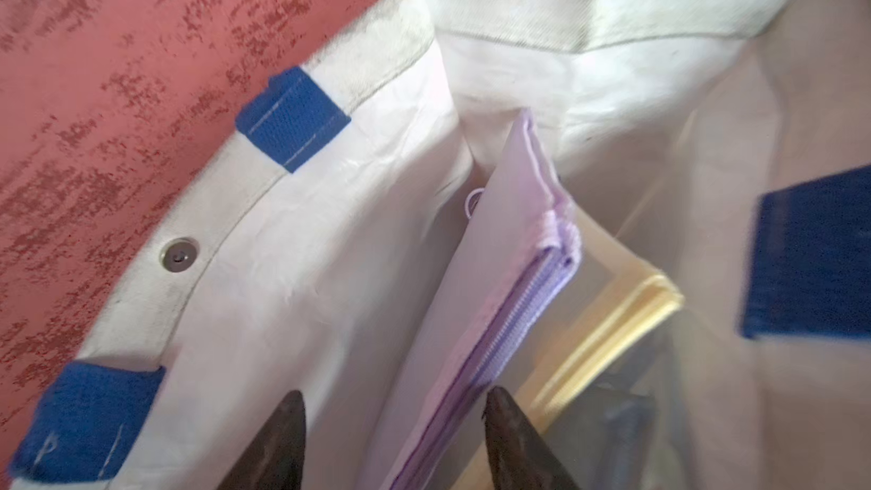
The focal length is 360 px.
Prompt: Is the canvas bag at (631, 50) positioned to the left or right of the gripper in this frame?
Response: right

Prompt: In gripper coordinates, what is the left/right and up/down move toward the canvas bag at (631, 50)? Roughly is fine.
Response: right by 9 cm, up by 8 cm

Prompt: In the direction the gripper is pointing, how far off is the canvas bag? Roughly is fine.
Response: about 8 cm

